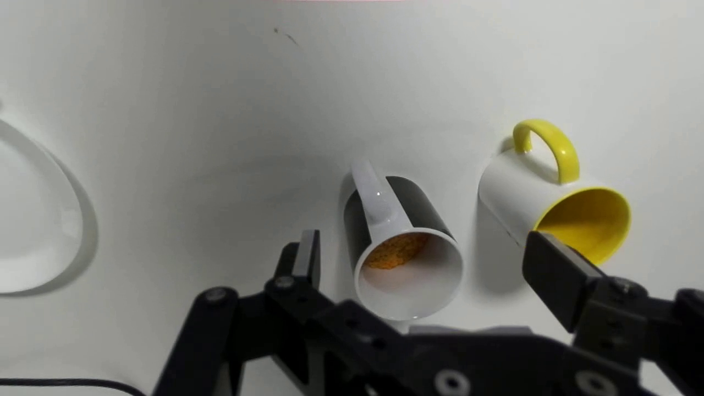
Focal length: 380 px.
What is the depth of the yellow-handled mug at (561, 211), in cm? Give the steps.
Physical size ≈ 12.4 cm
Edge pixels: (505, 151), (607, 259)
Size in the image = √((607 − 505)² + (259 − 151)²) = 149 px
Depth = focal length × physical size ÷ size in the image = 380 × 12.4 ÷ 149 = 31.6 cm
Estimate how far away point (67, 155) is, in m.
0.32
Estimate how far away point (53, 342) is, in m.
0.41
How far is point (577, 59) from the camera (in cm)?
32.7
